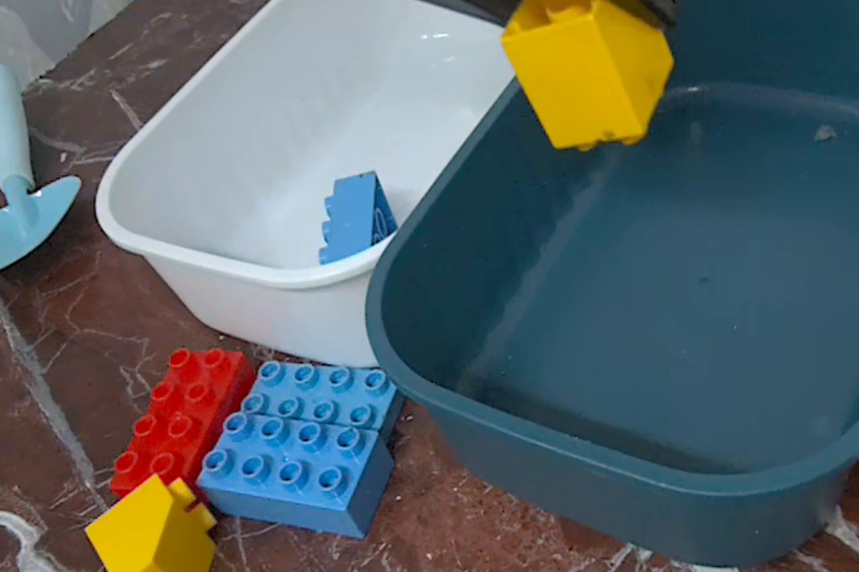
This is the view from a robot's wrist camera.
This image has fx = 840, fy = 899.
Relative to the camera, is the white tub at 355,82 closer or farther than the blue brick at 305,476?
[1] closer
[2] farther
2

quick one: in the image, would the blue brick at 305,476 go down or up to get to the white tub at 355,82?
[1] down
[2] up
2

